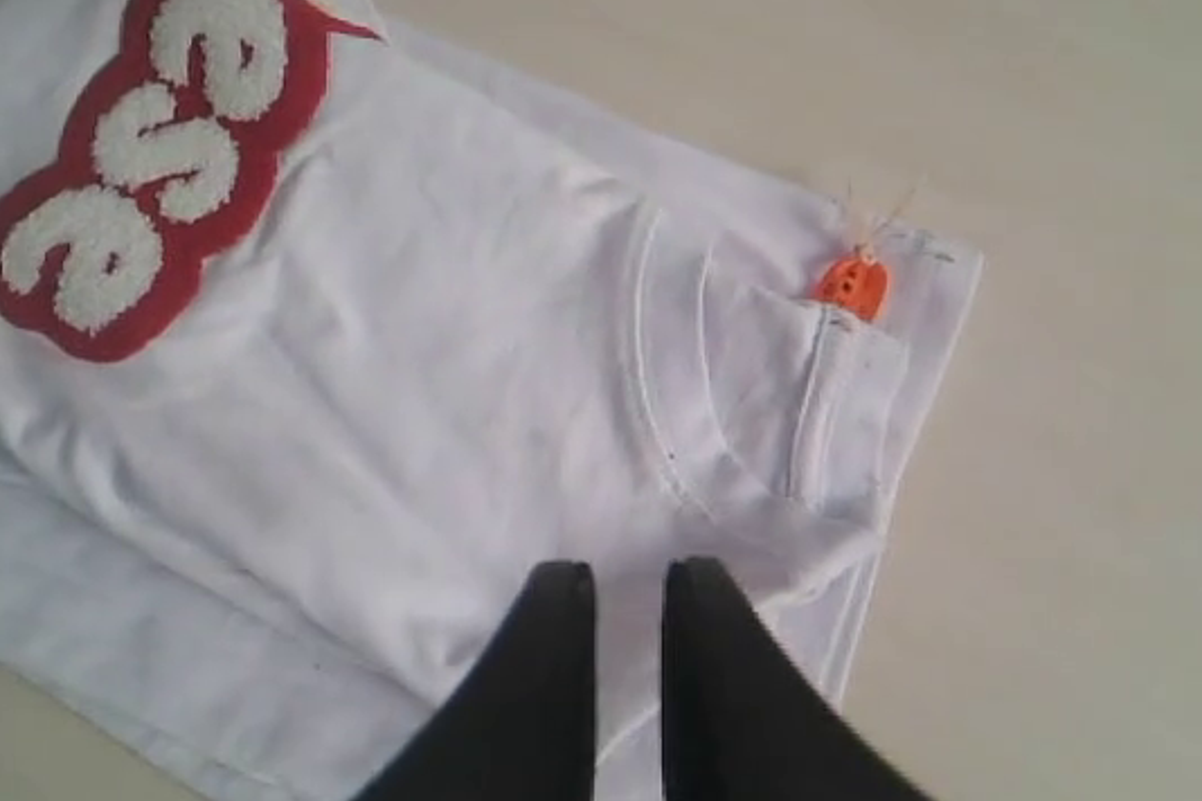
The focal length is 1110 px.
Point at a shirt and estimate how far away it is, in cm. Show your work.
Position in the image: (471, 356)
Edge pixels: (164, 769), (533, 81)
Size in the image = sqrt((533 - 164)**2 + (769 - 81)**2) = 781 px
Real size ~ 23.5 cm
Distance from the camera = focal length * real size / size in the image = 1110 * 23.5 / 781 = 33.4 cm
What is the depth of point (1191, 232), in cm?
36.8
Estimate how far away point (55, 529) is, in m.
0.315
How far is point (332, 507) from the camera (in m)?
0.299
